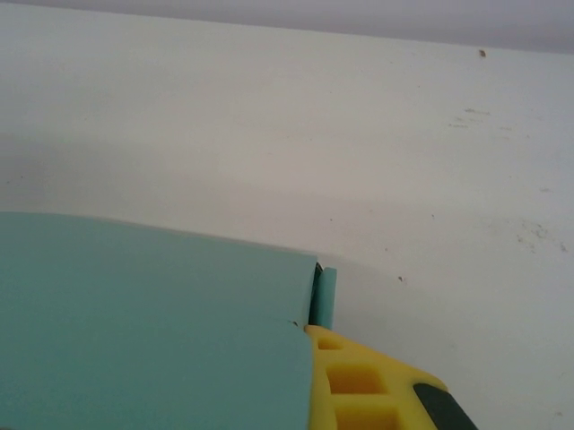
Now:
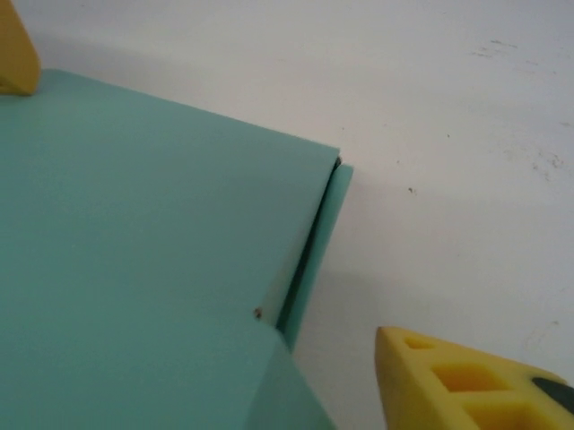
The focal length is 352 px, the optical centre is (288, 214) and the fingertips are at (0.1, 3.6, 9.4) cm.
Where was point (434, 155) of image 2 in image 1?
[420, 238]
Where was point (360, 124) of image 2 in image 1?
[348, 212]
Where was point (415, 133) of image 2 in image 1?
[401, 216]
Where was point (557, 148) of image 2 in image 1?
[539, 217]
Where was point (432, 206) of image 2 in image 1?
[423, 293]
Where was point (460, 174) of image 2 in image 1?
[447, 256]
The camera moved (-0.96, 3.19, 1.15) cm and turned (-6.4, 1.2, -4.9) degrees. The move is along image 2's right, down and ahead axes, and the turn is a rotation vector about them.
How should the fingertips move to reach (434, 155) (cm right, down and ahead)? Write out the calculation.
In image 1: (420, 238)
Lens distortion: small
Without the rotation = (420, 238) rotated by (6.4, -1.2, 4.9) degrees = (410, 209)
Shift in y = 209 - 155 = 54 px
Pixels from centre = 209 - 214 = -5 px
Depth = (focal length × move down - pixels from centre × move ahead) / shift = (352 × 3.19 - (-5) × 1.15) / 54 = (1122.88 - (-5.75)) / 54 = 1128.63 / 54 = 20.9 cm
Right of the camera = (x - centre x) × depth / focal length = (434 - 288) × 20.9 / 352 = 8.7 cm
Down from the camera = (y - centre y) × depth / focal length = (155 - 214) × 20.9 / 352 = -3.5 cm
From the fingertips = (right, down, depth) - fingertips = (8.7, -3.5, 20.9) - (0.1, 3.6, 9.4) = (8.6, -7.1, 11.5) cm
Between the fingers? no
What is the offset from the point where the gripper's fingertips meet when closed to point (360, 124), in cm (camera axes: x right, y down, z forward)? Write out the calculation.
In image 1: (348, 212)
Lens distortion: small
Without the rotation = (348, 212) rotated by (6.4, -1.2, 4.9) degrees = (342, 177)
Shift in y = 177 - 124 = 53 px
Pixels from centre = 177 - 214 = -37 px
Depth = (focal length × move down - pixels from centre × move ahead) / shift = (352 × 3.19 - (-37) × 1.15) / 53 = (1122.88 - (-42.55)) / 53 = 1165.43 / 53 = 22.0 cm
Right of the camera = (x - centre x) × depth / focal length = (360 - 288) × 22.0 / 352 = 4.5 cm
Down from the camera = (y - centre y) × depth / focal length = (124 - 214) × 22.0 / 352 = -5.6 cm
From the fingertips = (right, down, depth) - fingertips = (4.5, -5.6, 22.0) - (0.1, 3.6, 9.4) = (4.4, -9.2, 12.6) cm
Between the fingers? no
